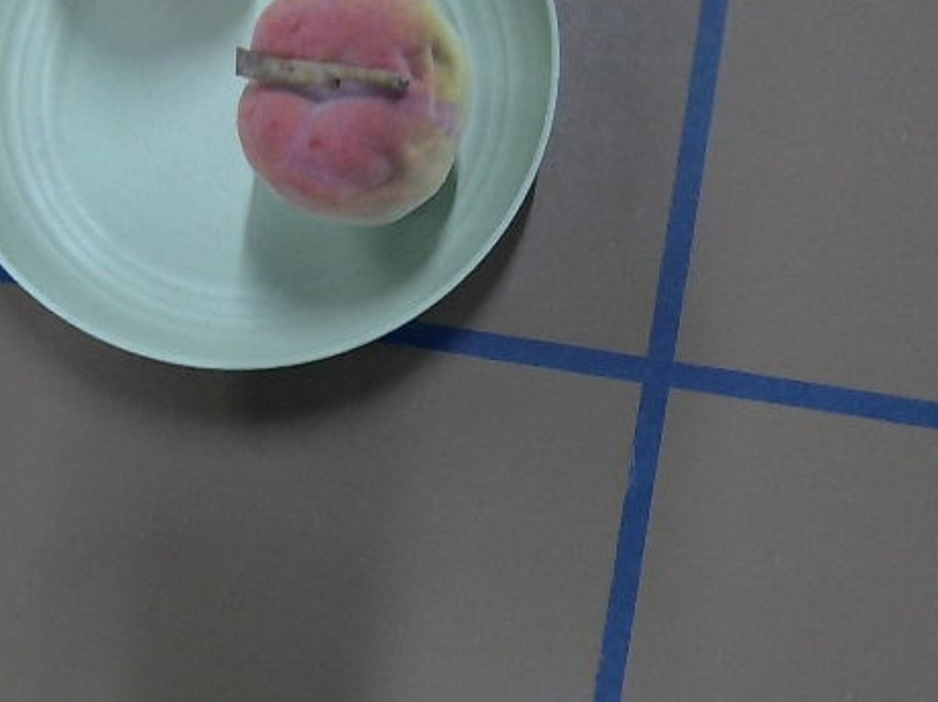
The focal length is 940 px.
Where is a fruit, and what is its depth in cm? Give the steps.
Position in the image: (350, 139)
Endpoints: (239, 63), (462, 125)
Size in the image = √((462 - 239)² + (125 - 63)²) = 231 px
True size ≈ 7.3 cm
Distance from the camera = focal length · true size / size in the image = 940 · 7.3 / 231 = 29.7 cm
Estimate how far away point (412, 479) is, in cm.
35.6
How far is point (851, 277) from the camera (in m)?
0.353
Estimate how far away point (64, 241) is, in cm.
35.2
